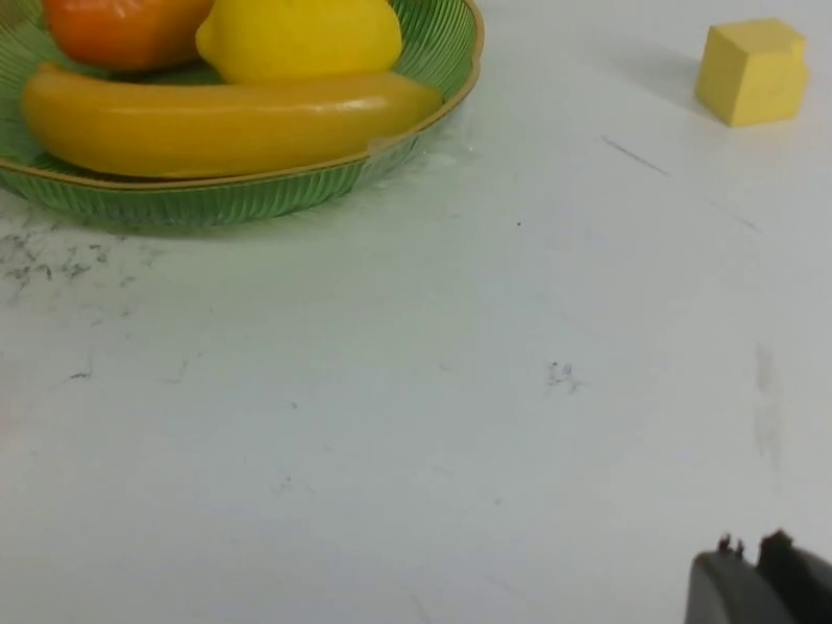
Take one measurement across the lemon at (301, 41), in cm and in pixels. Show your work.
True span ~ 8.6 cm
Endpoints: (196, 41), (401, 41)
Apparent span = 401 - 196 = 205 px
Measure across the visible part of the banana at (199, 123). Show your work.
True span ~ 15.9 cm
Endpoints: (24, 118), (409, 129)
Apparent span = sqrt((409 - 24)**2 + (129 - 118)**2) = 385 px
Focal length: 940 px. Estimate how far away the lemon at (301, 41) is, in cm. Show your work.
Depth = focal length * true span / apparent span = 940 * 8.6 / 205 = 39.4 cm
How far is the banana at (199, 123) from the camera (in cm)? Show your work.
Depth = focal length * true span / apparent span = 940 * 15.9 / 385 = 38.8 cm
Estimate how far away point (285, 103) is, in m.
0.370
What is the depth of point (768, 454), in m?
0.286
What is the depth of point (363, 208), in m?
0.388
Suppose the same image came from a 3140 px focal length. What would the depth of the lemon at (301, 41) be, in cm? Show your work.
Depth = focal length * true span / apparent span = 3140 * 8.6 / 205 = 131.7 cm
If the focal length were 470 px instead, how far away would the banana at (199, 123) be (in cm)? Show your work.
Depth = focal length * true span / apparent span = 470 * 15.9 / 385 = 19.4 cm
